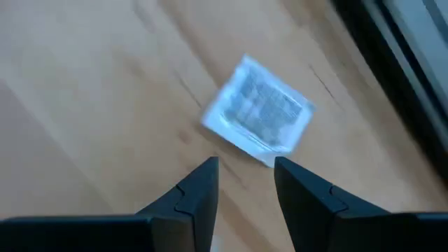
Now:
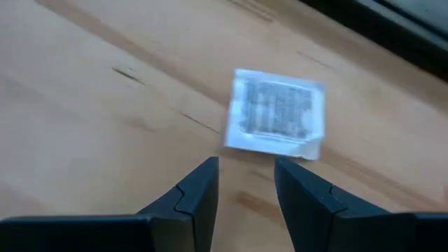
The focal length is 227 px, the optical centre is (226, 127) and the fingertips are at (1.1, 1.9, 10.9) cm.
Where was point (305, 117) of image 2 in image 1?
[283, 129]
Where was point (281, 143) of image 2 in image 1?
[251, 143]
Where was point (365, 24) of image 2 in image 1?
[383, 69]
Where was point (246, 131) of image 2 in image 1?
[226, 118]
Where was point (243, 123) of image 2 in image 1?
[227, 110]
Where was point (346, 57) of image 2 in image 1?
[350, 92]
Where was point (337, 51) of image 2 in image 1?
[345, 82]
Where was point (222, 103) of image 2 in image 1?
[217, 83]
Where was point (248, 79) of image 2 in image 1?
[251, 71]
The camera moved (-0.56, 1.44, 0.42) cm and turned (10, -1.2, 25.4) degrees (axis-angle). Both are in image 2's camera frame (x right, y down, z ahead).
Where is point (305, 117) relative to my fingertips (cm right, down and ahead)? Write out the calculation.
Same point in image 1: (283, 129)
Lens distortion: small
With the camera's turn undone = (283, 129) rotated by (-10, 1.2, -25.4) degrees = (292, 142)
Shift in y = 142 − 117 = 25 px
Pixels from centre = 142 − 127 = 15 px
Depth = (focal length × move down − pixels from centre × move ahead) ÷ shift = (227 × 1.44 − 15 × 0.42) ÷ 25 = (326.88 − 6.3) ÷ 25 = 320.58 ÷ 25 = 12.8 cm
Right of the camera = (x − centre x) × depth ÷ focal length = (305 − 226) × 12.8 ÷ 227 = 4.5 cm
Down from the camera = (y − centre y) × depth ÷ focal length = (117 − 127) × 12.8 ÷ 227 = -0.6 cm
Offset = (right, down, depth) − fingertips = (4.5, -0.6, 12.8) − (1.1, 1.9, 10.9) = (3.4, -2.5, 1.9) cm
Between the fingers? no
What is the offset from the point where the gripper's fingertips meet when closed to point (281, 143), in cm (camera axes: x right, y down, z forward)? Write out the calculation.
Same point in image 1: (251, 143)
Lens distortion: small
With the camera's turn undone = (251, 143) rotated by (-10, 1.2, -25.4) degrees = (270, 169)
Shift in y = 169 − 143 = 26 px
Pixels from centre = 169 − 127 = 42 px
Depth = (focal length × move down − pixels from centre × move ahead) ÷ shift = (227 × 1.44 − 42 × 0.42) ÷ 26 = (326.88 − 17.64) ÷ 26 = 309.24 ÷ 26 = 11.9 cm
Right of the camera = (x − centre x) × depth ÷ focal length = (281 − 226) × 11.9 ÷ 227 = 2.9 cm
Down from the camera = (y − centre y) × depth ÷ focal length = (143 − 127) × 11.9 ÷ 227 = 0.8 cm
Offset = (right, down, depth) − fingertips = (2.9, 0.8, 11.9) − (1.1, 1.9, 10.9) = (1.8, -1.1, 1.0) cm
Between the fingers? maybe
